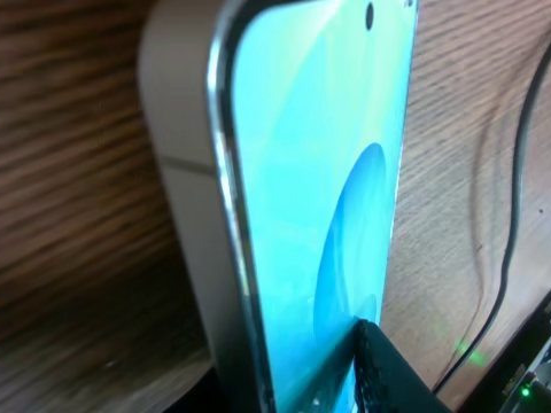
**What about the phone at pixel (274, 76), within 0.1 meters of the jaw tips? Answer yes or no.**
yes

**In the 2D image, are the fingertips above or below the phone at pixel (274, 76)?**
below

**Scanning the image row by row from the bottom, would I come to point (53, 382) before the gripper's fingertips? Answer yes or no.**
yes

